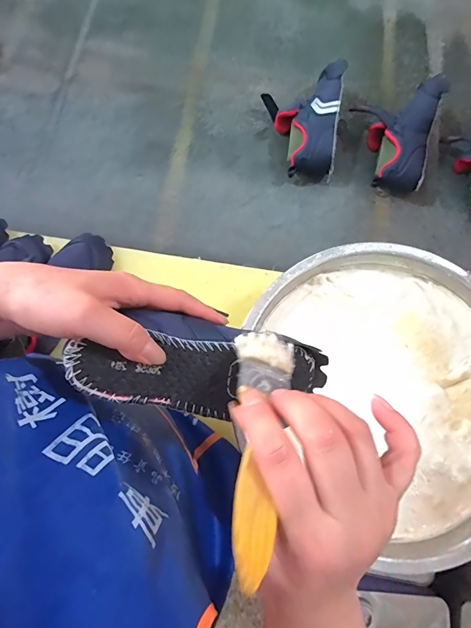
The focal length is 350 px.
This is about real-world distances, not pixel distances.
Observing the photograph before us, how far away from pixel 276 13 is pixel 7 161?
1.911 ft

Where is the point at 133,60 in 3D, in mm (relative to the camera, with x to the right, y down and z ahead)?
(-189, -469, 641)

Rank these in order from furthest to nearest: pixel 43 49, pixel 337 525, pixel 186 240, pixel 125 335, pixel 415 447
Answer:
pixel 43 49 > pixel 186 240 > pixel 125 335 > pixel 415 447 > pixel 337 525

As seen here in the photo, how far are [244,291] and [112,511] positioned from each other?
13.96 inches

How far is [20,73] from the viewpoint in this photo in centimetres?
63.1

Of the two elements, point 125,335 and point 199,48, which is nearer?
point 125,335

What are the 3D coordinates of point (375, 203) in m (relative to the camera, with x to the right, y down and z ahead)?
(0.238, -0.187, 0.588)

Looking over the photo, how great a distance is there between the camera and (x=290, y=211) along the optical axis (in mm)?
581

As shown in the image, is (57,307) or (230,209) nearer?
(57,307)

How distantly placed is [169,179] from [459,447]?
0.563 meters

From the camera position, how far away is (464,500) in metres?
0.380

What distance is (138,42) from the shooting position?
25.90 inches

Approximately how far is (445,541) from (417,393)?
0.149m

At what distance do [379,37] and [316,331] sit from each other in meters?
0.641

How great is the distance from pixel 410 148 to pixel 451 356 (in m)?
0.334

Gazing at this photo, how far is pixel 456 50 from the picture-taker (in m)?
0.678

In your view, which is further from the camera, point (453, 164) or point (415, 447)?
point (453, 164)

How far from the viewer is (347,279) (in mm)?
439

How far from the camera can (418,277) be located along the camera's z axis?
437 millimetres

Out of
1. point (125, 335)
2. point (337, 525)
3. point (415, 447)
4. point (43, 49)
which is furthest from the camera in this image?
point (43, 49)

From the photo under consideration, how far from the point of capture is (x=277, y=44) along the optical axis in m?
0.664

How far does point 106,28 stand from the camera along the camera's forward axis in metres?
0.668

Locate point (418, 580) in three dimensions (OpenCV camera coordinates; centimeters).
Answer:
(41.6, 60.7, 78.9)
